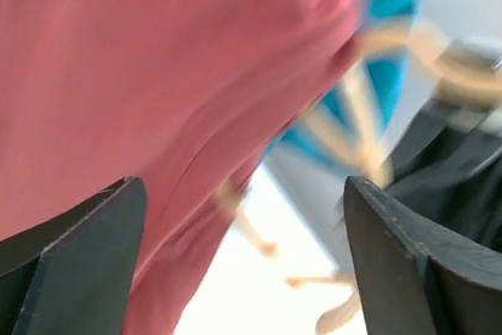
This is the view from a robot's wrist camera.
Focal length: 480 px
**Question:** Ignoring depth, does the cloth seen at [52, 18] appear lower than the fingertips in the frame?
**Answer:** No.

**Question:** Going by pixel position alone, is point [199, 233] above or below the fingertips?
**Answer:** Below.

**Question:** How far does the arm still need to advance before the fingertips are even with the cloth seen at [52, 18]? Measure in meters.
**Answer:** 0.078 m.

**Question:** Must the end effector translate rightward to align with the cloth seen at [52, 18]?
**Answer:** No.

